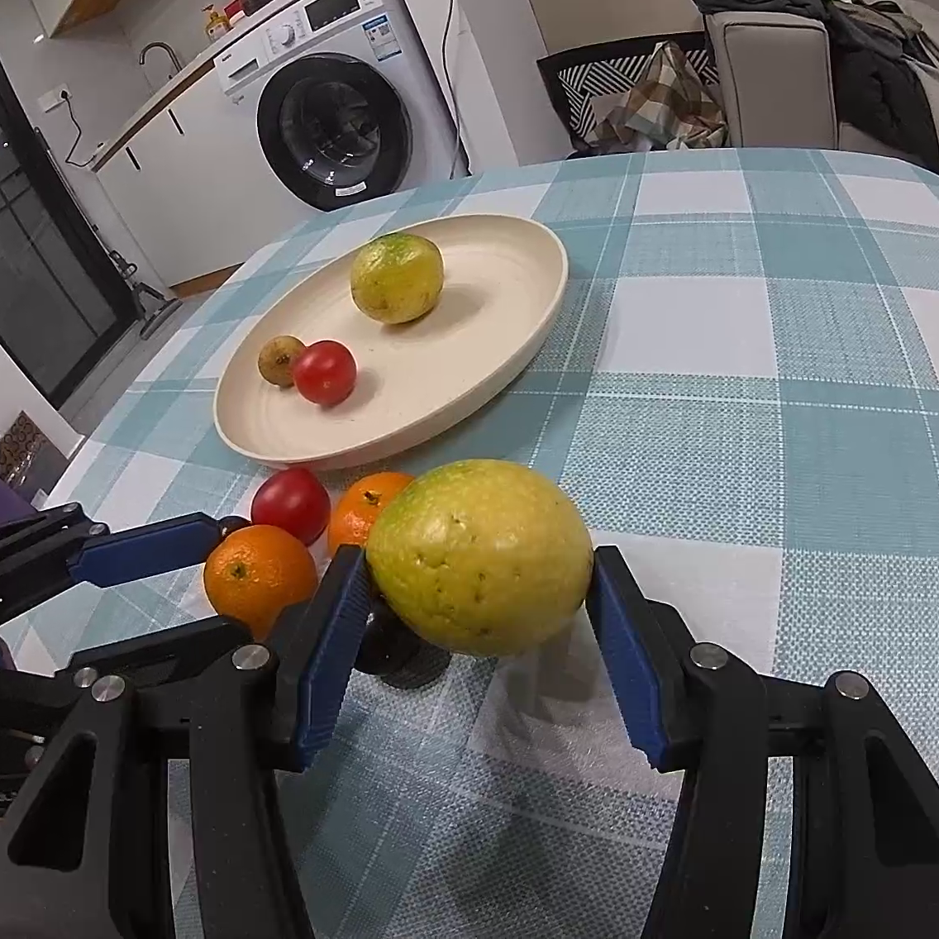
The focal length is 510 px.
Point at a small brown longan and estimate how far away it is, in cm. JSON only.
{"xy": [278, 359], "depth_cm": 25.4}
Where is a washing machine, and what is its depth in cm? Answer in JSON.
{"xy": [339, 113], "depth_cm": 125.2}
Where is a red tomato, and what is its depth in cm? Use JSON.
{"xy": [324, 371], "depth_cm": 22.6}
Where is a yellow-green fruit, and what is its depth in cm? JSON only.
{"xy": [481, 555], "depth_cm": 9.9}
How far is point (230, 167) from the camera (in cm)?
139.7
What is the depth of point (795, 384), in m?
0.164
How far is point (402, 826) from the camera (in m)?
0.109
